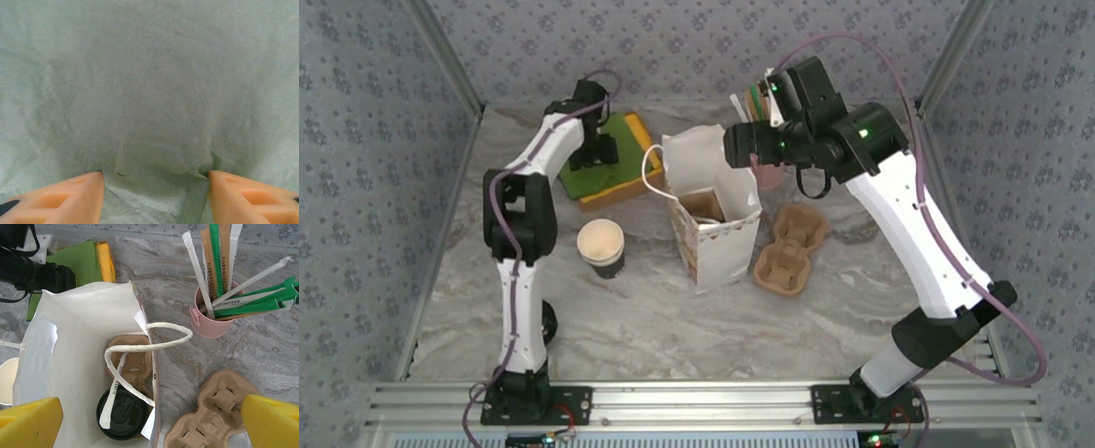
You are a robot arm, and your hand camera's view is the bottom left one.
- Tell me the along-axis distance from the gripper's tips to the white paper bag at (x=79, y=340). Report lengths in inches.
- approximately 8.2 inches
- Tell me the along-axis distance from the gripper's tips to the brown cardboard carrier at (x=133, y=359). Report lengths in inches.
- approximately 12.1 inches
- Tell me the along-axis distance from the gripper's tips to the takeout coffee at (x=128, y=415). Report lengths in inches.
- approximately 5.6 inches
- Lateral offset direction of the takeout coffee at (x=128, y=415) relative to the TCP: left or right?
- left
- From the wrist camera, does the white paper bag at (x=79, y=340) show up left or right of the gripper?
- left
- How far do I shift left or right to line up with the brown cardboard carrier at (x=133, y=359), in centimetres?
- 4.1 centimetres to the left
